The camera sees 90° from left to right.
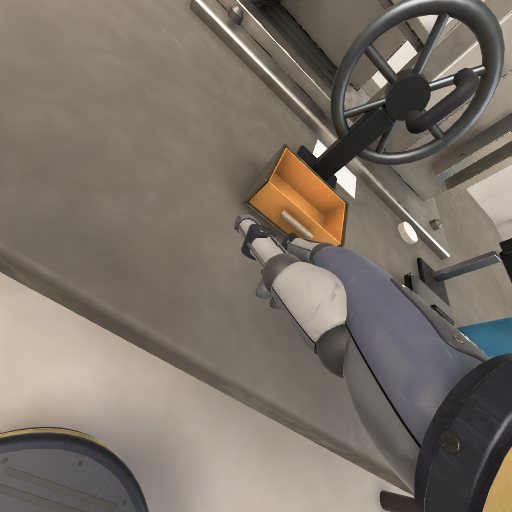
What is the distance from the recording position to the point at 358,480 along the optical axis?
45.21 inches

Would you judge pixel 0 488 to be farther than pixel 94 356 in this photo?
No

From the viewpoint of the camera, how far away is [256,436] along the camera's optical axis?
3.197ft

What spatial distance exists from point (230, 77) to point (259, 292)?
17.77 inches

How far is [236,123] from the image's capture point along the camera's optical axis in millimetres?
412

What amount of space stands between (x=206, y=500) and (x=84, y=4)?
3.892 ft

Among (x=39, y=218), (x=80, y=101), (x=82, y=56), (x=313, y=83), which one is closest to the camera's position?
(x=39, y=218)

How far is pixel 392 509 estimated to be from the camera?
3.679 feet

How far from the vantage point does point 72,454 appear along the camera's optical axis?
49.9cm

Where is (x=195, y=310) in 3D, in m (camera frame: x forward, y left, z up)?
(0.235, 0.056, -0.050)

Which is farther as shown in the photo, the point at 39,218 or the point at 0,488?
the point at 0,488

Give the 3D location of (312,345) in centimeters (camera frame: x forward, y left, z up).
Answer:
(9.8, -2.2, -3.4)

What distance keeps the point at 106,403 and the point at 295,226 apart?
0.817 meters

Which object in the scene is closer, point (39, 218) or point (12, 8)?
point (39, 218)

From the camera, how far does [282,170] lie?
391mm

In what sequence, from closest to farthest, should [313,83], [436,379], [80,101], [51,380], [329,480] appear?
1. [436,379]
2. [80,101]
3. [313,83]
4. [51,380]
5. [329,480]

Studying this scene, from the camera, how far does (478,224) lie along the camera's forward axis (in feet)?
4.345

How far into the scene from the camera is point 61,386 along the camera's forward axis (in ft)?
2.376

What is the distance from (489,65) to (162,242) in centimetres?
42.5

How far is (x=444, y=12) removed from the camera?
28.5 centimetres

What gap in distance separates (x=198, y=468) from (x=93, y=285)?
36.04 inches

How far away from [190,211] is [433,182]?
29.06 inches

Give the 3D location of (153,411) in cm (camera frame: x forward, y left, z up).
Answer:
(82.2, 32.9, -49.9)
